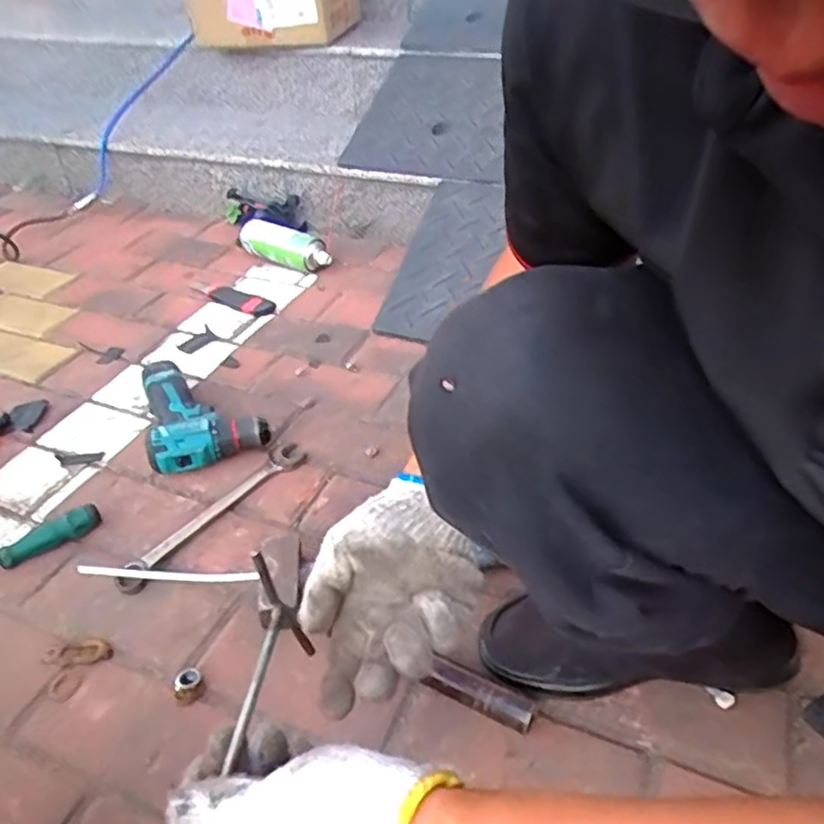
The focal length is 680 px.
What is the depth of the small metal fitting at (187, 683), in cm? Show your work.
Edges: (188, 667), (188, 704)
Real span parallel to the image plane ≈ 3.3 cm
Span in the image = 704 - 667 = 37 px
Depth = focal length × real span / span in the image = 680 × 3.3 / 37 = 60.6 cm
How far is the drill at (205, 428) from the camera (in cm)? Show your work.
Edges: (146, 434), (271, 433)
Real span parallel to the image plane ≈ 15.9 cm
Span in the image = √((271 - 146)² + (434 - 433)²) = 125 px
Depth = focal length × real span / span in the image = 680 × 15.9 / 125 = 86.5 cm
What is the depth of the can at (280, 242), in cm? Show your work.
Edges: (238, 234), (332, 261)
Real span parallel to the image plane ≈ 17.3 cm
Span in the image = √((332 - 238)² + (261 - 234)²) = 98 px
Depth = focal length × real span / span in the image = 680 × 17.3 / 98 = 120.0 cm
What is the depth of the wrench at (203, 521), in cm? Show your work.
Edges: (118, 588), (299, 447)
Real span parallel to the image plane ≈ 25.6 cm
Span in the image = √((299 - 118)² + (588 - 447)²) = 229 px
Depth = focal length × real span / span in the image = 680 × 25.6 / 229 = 76.0 cm
